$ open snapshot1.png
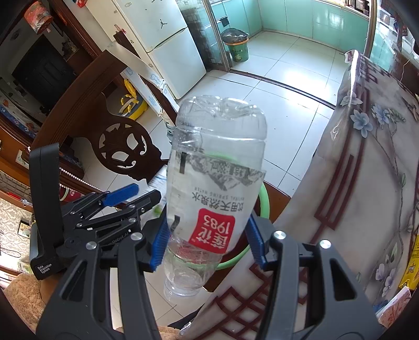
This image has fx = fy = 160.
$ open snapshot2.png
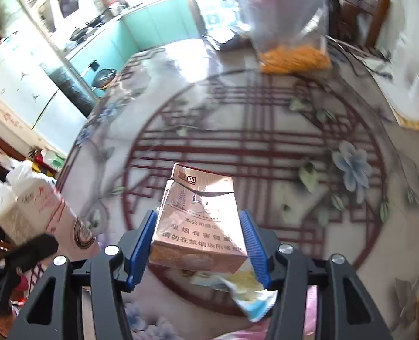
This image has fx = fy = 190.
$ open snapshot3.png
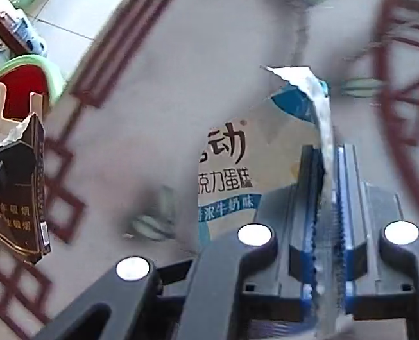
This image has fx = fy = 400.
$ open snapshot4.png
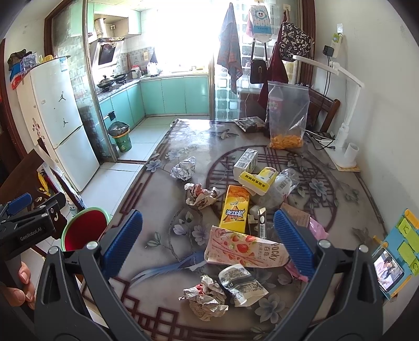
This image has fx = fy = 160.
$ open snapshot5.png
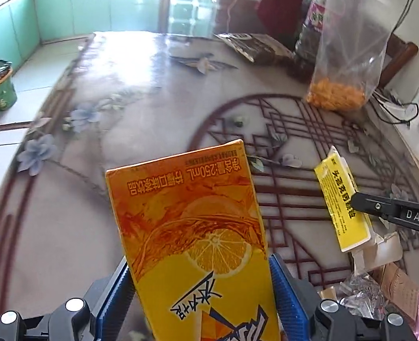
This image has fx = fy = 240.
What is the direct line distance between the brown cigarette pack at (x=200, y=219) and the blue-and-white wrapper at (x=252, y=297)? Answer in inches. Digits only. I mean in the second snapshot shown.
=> 4.8
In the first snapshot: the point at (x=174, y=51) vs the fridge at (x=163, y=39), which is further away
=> point at (x=174, y=51)
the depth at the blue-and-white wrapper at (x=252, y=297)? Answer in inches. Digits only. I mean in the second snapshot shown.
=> 6.2
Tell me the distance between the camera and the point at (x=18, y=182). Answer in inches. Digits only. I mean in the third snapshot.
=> 7.5
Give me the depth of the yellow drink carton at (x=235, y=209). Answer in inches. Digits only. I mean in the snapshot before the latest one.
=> 14.2
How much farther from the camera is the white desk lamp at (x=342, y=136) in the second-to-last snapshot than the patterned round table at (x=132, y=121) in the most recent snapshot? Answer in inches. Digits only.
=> 9.1
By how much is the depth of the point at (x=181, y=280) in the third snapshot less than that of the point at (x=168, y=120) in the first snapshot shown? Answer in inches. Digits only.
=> 17.9
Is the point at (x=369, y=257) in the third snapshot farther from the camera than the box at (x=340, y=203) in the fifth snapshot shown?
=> no
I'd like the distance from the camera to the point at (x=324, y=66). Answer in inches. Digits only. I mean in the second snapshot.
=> 11.8
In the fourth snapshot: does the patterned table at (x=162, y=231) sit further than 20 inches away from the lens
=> no
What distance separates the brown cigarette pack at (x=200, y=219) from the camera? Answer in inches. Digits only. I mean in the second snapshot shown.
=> 4.5
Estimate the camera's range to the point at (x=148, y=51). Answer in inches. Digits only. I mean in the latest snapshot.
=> 17.5
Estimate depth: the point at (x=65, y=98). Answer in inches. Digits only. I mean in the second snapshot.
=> 52.0
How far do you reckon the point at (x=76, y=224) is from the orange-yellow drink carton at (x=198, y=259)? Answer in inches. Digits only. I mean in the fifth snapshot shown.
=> 7.2
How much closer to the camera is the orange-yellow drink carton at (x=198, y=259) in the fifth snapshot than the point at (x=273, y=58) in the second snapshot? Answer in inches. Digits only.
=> 8.6
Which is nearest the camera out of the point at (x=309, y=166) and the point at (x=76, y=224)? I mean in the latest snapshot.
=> point at (x=76, y=224)
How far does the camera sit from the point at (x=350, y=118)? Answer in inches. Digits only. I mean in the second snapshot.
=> 9.7
